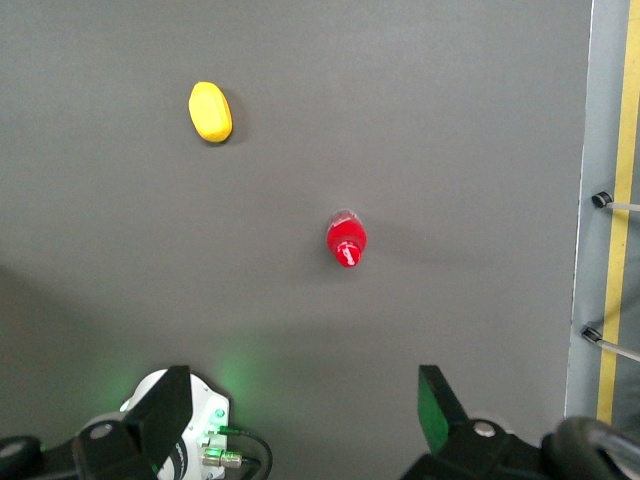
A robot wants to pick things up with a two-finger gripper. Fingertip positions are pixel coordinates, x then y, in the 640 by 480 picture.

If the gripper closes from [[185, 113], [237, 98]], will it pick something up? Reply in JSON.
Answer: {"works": true}

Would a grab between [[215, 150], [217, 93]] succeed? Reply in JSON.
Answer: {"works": false, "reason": "finger_hits_object"}

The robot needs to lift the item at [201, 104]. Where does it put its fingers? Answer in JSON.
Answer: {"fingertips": [[187, 126], [240, 100]]}

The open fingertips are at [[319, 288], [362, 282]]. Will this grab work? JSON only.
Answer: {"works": false, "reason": "misses"}

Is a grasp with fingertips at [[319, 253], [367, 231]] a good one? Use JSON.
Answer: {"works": true}

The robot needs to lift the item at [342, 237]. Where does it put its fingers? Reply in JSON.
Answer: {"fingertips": [[324, 247], [367, 240]]}

